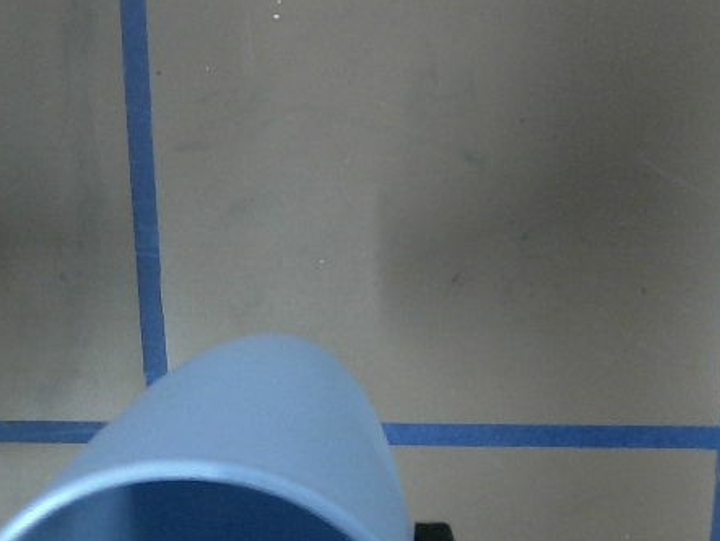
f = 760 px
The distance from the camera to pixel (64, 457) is 12.6 inches.
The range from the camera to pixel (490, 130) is 11.5 inches.
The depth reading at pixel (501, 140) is 11.5 inches.
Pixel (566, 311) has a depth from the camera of 11.9 inches.
